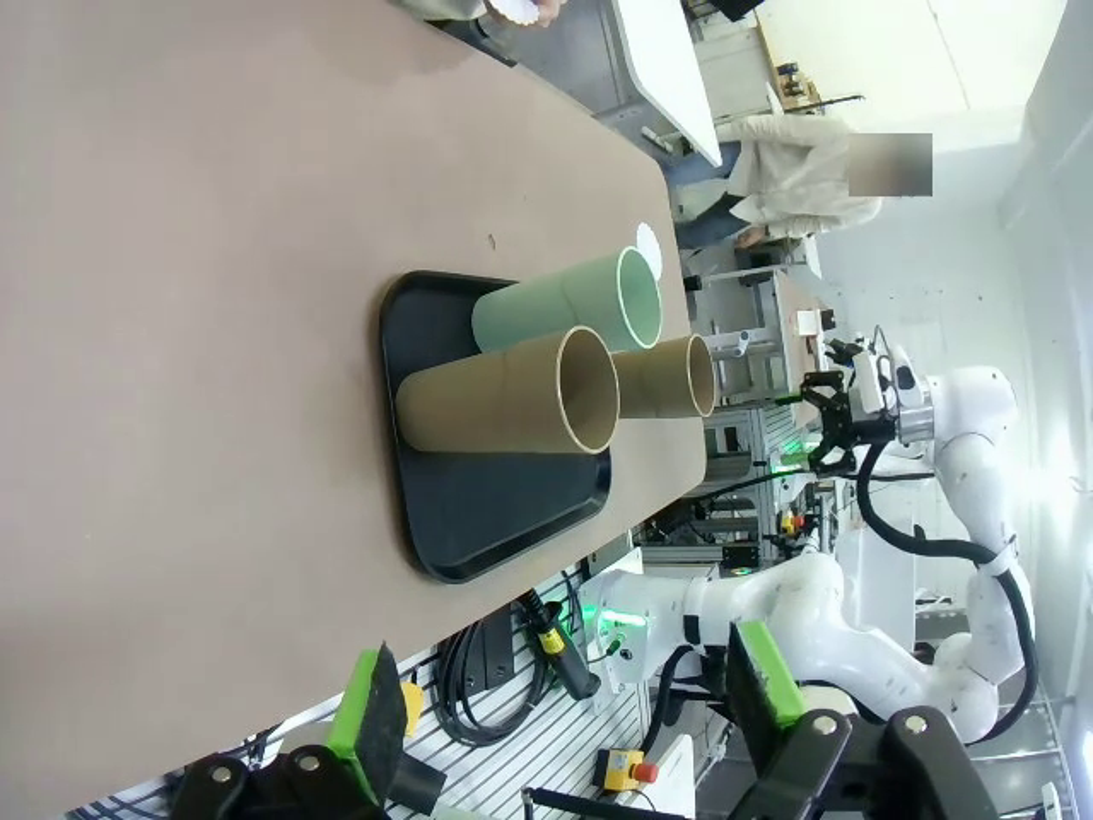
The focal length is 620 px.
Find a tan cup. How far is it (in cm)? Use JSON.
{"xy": [543, 393], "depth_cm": 38.6}
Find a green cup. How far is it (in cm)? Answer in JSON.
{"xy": [608, 294], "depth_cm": 47.8}
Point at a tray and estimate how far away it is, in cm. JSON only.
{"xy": [475, 511], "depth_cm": 54.9}
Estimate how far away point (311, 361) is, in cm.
41.6
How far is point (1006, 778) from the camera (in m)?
2.528
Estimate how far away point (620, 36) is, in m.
1.106
